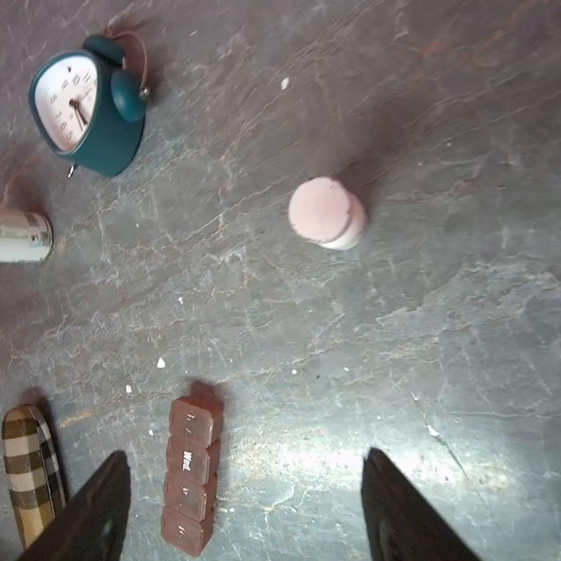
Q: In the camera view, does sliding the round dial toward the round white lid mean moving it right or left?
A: right
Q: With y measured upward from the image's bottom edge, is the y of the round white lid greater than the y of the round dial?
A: no
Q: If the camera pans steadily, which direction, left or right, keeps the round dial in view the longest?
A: left
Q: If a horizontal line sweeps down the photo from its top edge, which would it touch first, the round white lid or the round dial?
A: the round dial
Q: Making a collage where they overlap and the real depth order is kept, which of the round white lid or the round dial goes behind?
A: the round dial
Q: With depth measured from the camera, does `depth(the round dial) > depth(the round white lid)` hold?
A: yes
